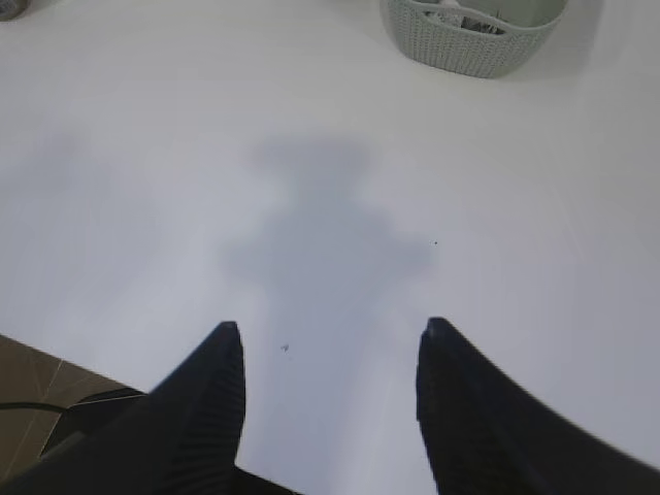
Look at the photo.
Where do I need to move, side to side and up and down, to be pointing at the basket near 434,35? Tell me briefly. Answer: 98 mm right and 43 mm up, roughly.
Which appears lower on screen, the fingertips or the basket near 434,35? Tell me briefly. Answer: The fingertips are lower in the photo.
